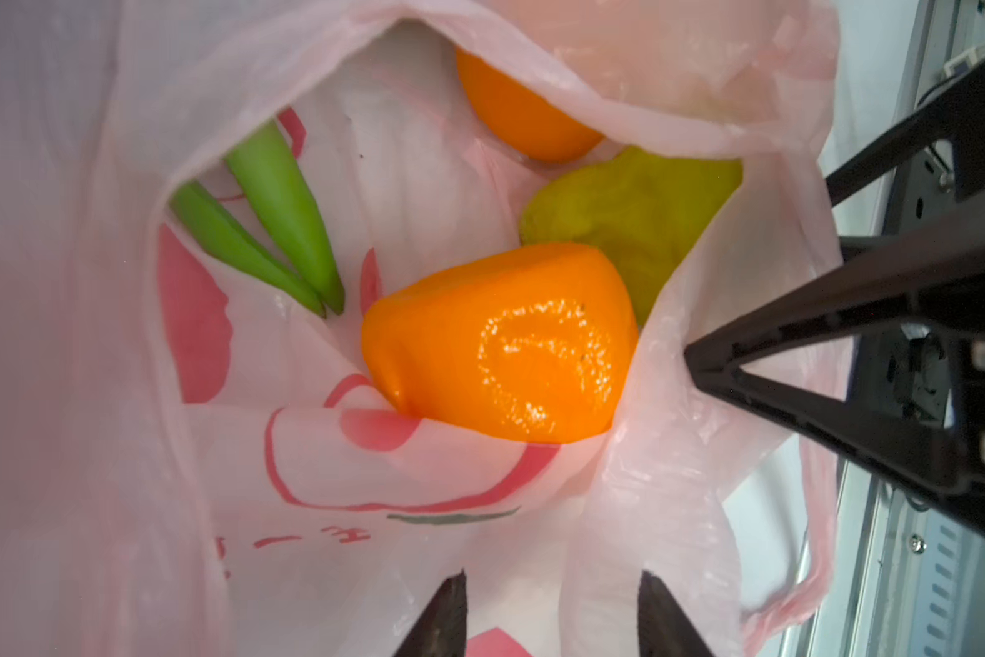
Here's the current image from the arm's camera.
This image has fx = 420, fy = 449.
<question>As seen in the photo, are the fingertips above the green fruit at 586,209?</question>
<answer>No.</answer>
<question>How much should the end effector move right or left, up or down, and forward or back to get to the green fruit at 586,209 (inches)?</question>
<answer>The arm brings its fingertips to the green fruit at 586,209 by translating the gripper 0.5 in to the right, 2.6 in up and 3.7 in forward.</answer>
